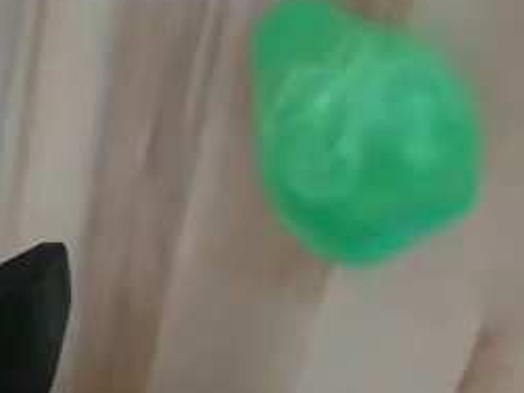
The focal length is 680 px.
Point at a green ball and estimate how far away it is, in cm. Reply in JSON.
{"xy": [366, 134], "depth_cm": 13.4}
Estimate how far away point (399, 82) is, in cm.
13.7
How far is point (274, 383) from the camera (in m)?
0.200
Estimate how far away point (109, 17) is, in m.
0.176
